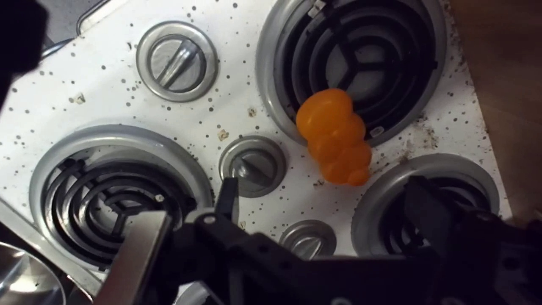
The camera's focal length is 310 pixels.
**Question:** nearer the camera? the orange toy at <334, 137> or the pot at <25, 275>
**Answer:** The orange toy.

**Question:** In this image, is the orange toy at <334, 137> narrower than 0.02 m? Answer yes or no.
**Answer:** No.

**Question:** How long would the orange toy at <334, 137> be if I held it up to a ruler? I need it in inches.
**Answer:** 3.0 in.

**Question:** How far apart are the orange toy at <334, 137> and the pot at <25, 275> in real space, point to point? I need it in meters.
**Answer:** 0.334 m.

